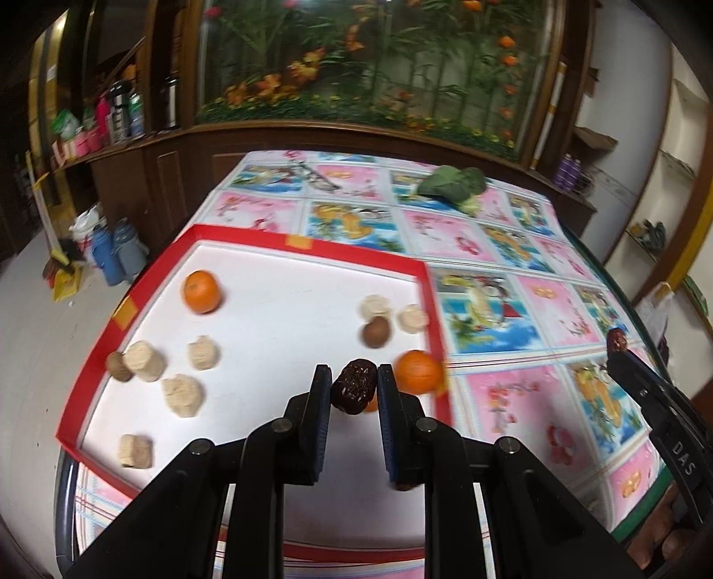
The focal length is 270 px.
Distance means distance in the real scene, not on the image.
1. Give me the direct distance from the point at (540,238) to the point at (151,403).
approximately 63.8 centimeters
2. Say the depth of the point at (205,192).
approximately 117.2 centimeters
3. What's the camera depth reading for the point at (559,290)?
approximately 33.2 centimeters
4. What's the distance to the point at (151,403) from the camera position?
approximately 14.2 centimeters
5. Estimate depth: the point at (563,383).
approximately 21.4 centimeters
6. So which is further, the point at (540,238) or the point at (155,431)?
the point at (540,238)
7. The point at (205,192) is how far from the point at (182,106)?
approximately 48.1 centimeters
